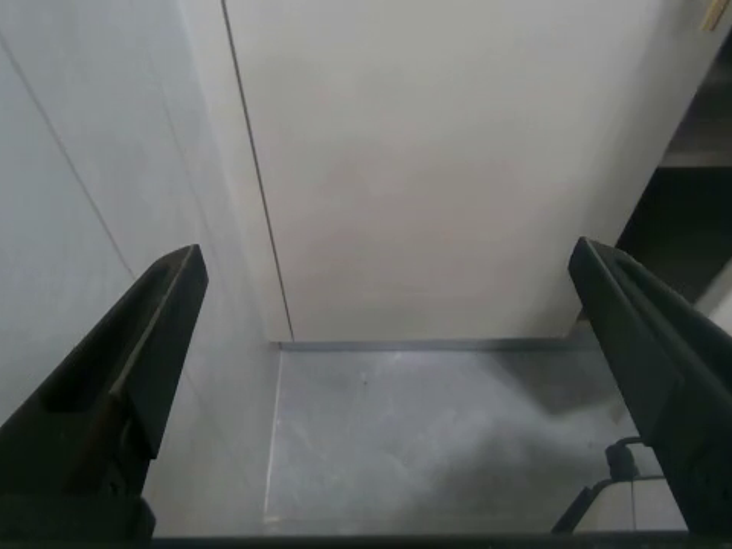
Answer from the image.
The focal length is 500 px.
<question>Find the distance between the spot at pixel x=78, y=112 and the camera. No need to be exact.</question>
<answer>8in</answer>
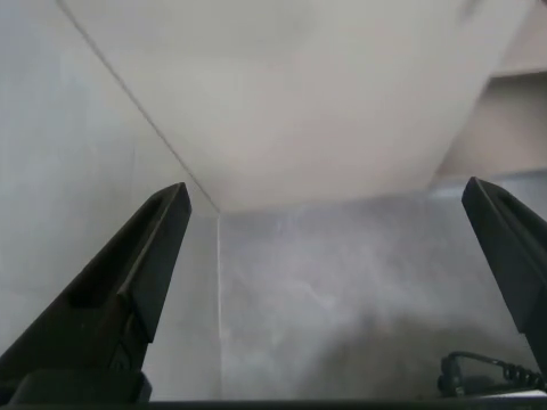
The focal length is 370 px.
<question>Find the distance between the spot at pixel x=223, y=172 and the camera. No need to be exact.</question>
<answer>22in</answer>
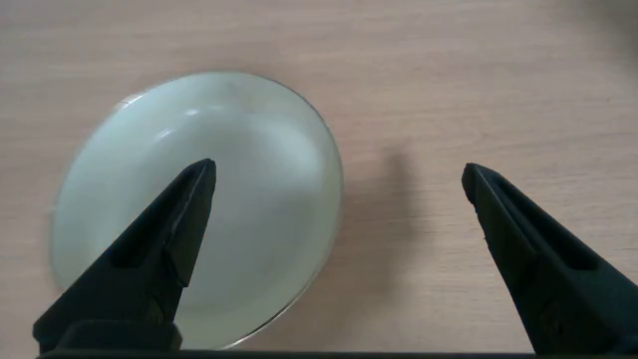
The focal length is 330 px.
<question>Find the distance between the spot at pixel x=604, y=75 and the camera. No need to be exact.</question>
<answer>8in</answer>
